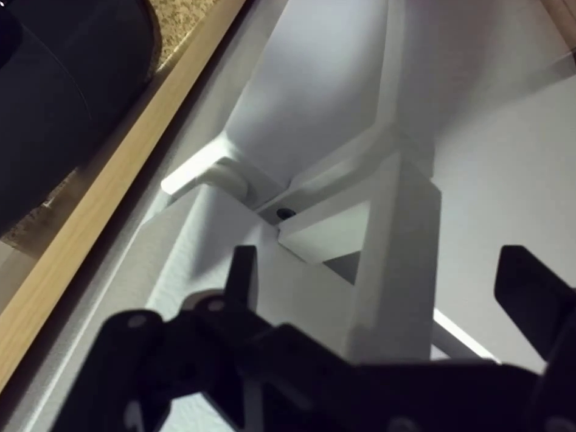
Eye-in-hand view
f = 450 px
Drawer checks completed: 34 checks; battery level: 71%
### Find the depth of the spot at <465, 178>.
0.403 m

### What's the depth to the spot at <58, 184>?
0.446 m

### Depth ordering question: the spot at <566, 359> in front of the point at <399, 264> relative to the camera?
yes

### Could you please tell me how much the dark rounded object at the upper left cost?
Sorry, I can't tell its price.

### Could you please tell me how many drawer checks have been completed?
34 drawer checks have been completed.

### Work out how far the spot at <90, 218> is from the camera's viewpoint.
0.243 m

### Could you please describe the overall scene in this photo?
The photo looks down on pale white and grey panels and ledges, with a small dark round hole near the middle. A light wooden strip runs diagonally along the left side, with a large dark rounded object beyond it. Black gripper parts are visible along the bottom and right edges.

